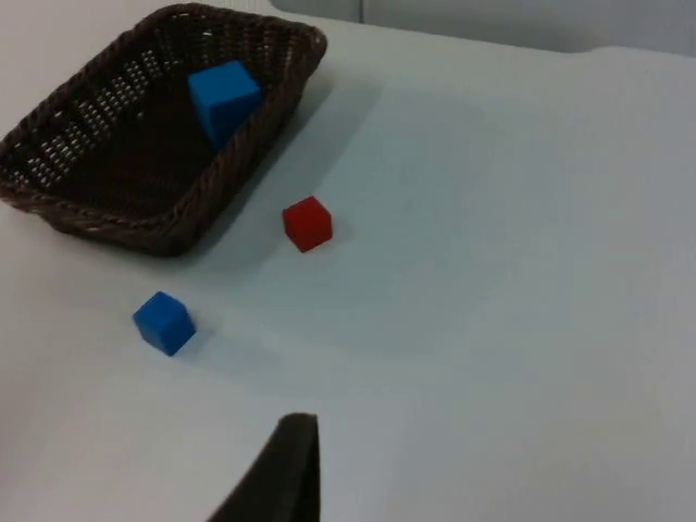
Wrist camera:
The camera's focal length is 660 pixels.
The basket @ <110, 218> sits 48.1 centimetres from the camera.
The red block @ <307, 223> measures 4.1 centimetres across.
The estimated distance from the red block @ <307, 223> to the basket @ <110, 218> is 14.4 centimetres.
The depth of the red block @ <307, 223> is 51.8 centimetres.
